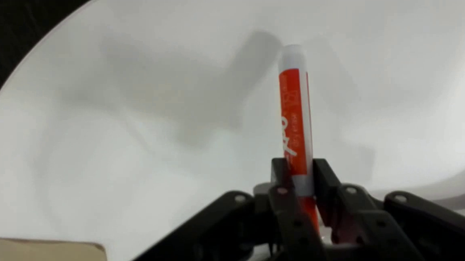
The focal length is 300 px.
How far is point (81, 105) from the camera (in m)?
0.221
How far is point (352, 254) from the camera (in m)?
0.093
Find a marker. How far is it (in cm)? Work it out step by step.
Position in the image: (293, 77)
Edges: (282, 138), (311, 136)
Size in the image = sqrt((311 - 282)**2 + (138 - 136)**2) = 29 px
Real size ~ 1.6 cm
Distance from the camera = focal length * real size / size in the image = 300 * 1.6 / 29 = 16.6 cm
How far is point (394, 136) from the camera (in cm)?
22.2
